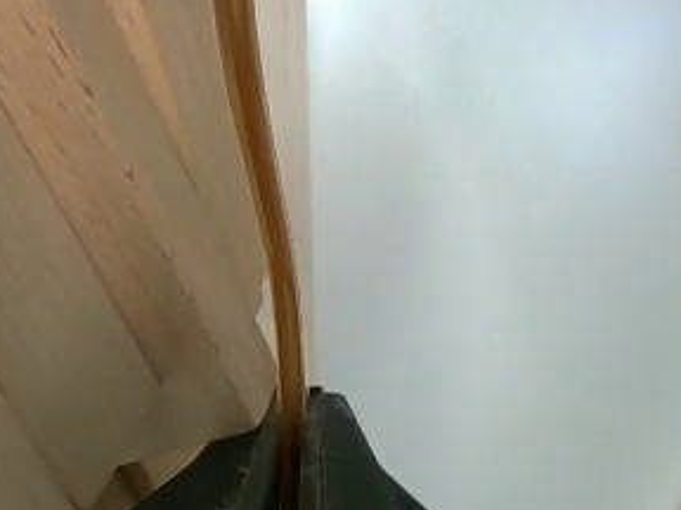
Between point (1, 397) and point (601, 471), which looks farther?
point (601, 471)

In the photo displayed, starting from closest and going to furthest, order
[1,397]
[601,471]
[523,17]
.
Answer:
[1,397], [523,17], [601,471]

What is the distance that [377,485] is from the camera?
0.326 feet

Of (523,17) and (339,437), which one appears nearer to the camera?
(339,437)

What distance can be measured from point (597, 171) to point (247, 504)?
7.30 inches

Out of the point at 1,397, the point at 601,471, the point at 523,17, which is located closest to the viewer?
the point at 1,397

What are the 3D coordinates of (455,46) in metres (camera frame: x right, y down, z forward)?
(0.030, -0.055, 0.247)

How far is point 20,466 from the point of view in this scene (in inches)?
4.02

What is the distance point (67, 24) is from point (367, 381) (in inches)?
6.78

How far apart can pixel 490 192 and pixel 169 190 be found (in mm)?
153

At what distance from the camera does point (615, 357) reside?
0.264m

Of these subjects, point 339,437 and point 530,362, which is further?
point 530,362

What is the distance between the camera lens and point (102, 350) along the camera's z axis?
0.111 meters

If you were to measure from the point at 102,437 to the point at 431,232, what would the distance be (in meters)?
0.157

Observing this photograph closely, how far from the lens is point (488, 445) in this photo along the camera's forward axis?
0.870ft

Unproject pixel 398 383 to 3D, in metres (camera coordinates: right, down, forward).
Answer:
(0.016, 0.036, 0.260)

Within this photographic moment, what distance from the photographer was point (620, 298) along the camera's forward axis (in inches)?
10.27

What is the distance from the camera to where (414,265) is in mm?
255

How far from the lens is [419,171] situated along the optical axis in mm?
251

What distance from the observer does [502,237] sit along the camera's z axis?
256mm

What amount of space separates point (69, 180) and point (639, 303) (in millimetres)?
193

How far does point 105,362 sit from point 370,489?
0.120ft

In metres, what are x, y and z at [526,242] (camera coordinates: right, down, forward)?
(0.051, -0.003, 0.257)
